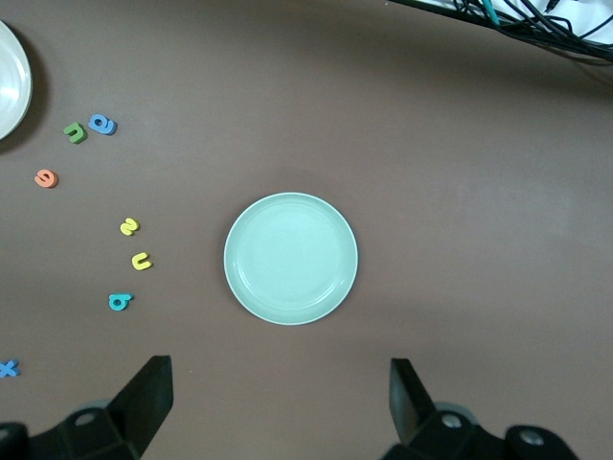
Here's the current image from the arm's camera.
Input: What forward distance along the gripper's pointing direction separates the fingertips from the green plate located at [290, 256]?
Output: 40.6 centimeters
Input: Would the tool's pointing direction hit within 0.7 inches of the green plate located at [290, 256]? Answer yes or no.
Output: No
